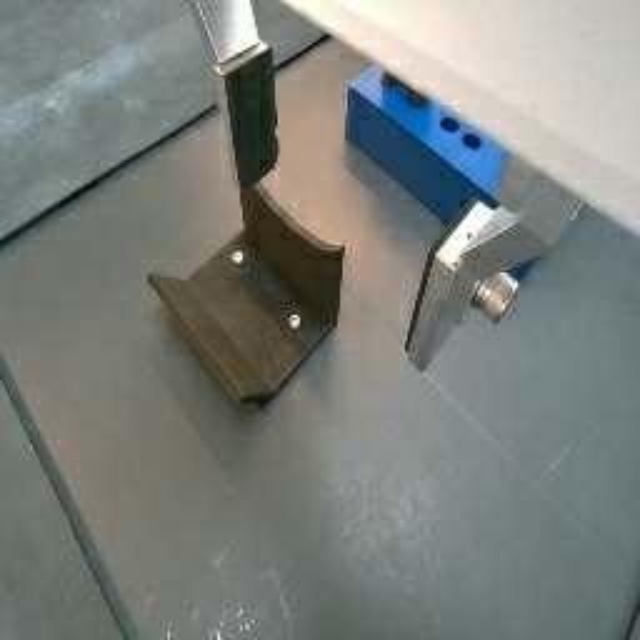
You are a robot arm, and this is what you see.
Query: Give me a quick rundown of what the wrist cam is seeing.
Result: The gripper's two jaws are open over a dark gray work surface. A dark angled bracket-like part with two small shiny spots sits near the left jaw, and a blue block with holes is behind, partly hidden by the gripper body.
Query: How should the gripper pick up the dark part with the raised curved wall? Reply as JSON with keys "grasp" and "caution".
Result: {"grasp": "close the jaws on either side of the raised wall", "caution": "approach slowly so the left jaw doesn't bump the part"}
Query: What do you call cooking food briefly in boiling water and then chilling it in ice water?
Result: Blanching
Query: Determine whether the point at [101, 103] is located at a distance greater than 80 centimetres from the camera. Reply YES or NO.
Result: NO
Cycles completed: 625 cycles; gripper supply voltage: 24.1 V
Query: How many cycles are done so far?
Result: 625 cycles have been completed so far.
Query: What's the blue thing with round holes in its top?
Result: A blue block with holes
